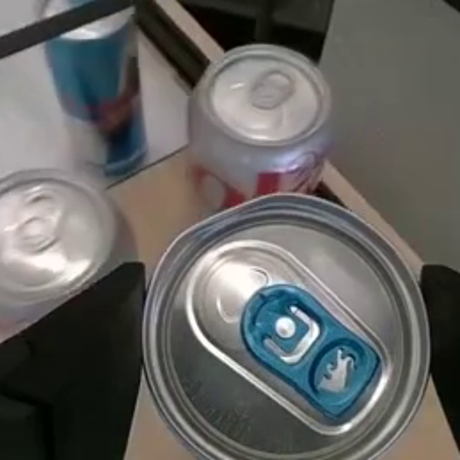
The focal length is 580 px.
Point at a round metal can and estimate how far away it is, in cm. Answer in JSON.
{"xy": [261, 96], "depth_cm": 24.7}
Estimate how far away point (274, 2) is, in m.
0.896
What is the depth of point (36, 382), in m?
0.063
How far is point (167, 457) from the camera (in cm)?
25.8
